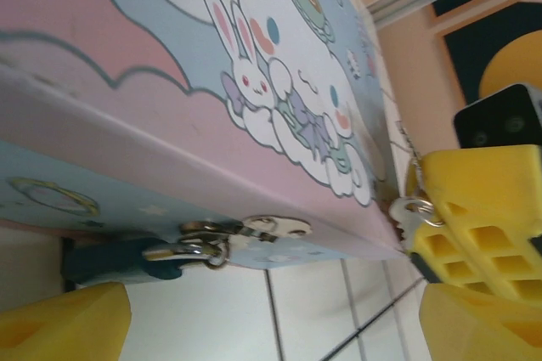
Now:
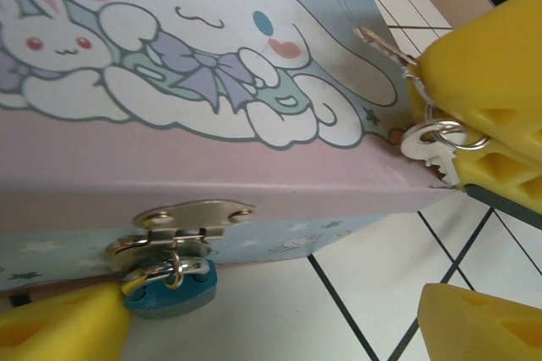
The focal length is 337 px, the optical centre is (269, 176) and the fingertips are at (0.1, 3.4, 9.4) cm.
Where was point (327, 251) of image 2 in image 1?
[280, 271]
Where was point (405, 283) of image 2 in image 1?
[324, 324]
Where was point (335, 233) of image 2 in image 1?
[306, 259]
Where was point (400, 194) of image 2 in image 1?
[379, 248]
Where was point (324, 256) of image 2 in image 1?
[276, 275]
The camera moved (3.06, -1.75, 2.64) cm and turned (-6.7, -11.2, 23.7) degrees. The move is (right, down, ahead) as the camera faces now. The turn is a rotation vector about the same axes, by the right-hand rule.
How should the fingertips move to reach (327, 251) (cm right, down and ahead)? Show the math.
Match in image 1: (280, 271)
Lens distortion: small
With the camera's turn undone = (280, 271) rotated by (6.7, 11.2, -23.7) degrees = (374, 207)
Parallax in x = 374 − 327 = 47 px
Pixels from centre = 374 − 269 = 105 px
Depth = (focal length × move right − pixels from centre × move ahead) / parallax = (337 × 3.06 − 105 × 2.64) / 47 = (1031.22 − 277.2) / 47 = 754.02 / 47 = 16.0 cm
Right of the camera = (x − centre x) × depth / focal length = (327 − 269) × 16.0 / 337 = 2.8 cm
Down from the camera = (y − centre y) × depth / focal length = (251 − 176) × 16.0 / 337 = 3.6 cm
Offset = (right, down, depth) − fingertips = (2.8, 3.6, 16.0) − (0.1, 3.4, 9.4) = (2.7, 0.2, 6.6) cm
Would the fingertips close on that exact spot? no
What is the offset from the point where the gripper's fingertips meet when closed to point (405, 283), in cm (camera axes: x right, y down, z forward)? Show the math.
Match in image 1: (324, 324)
Lens distortion: small
With the camera's turn undone = (324, 324) rotated by (6.7, 11.2, -23.7) degrees = (439, 240)
Parallax in y = 240 − 283 = -43 px
Pixels from centre = 240 − 176 = 64 px
Depth = (focal length × move down − pixels from centre × move ahead) / parallax = (337 × (-1.75) − 64 × 2.64) / (-43) = (-589.75 − 168.96) / (-43) = -758.71 / (-43) = 17.6 cm
Right of the camera = (x − centre x) × depth / focal length = (405 − 269) × 17.6 / 337 = 7.1 cm
Down from the camera = (y − centre y) × depth / focal length = (283 − 176) × 17.6 / 337 = 5.6 cm
Offset = (right, down, depth) − fingertips = (7.1, 5.6, 17.6) − (0.1, 3.4, 9.4) = (7.0, 2.2, 8.2) cm
Would the fingertips close on that exact spot? no
